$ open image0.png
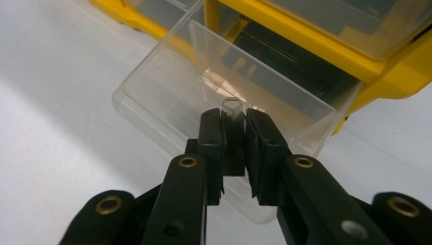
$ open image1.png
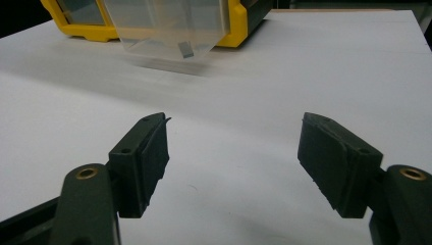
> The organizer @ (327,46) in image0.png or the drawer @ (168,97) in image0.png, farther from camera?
The drawer.
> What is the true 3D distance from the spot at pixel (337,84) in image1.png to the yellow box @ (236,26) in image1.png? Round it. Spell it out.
Five inches.
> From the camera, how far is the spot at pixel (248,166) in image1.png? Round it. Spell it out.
Six inches.
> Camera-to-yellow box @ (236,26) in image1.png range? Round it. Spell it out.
Eleven inches.
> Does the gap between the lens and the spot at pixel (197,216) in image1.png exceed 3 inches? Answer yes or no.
Yes.
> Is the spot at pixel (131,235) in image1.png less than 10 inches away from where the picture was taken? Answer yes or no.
Yes.
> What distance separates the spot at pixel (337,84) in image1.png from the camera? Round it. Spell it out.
Nine inches.
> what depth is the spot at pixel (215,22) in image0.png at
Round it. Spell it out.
Seven inches.
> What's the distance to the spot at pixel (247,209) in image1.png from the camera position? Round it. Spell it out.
Five inches.
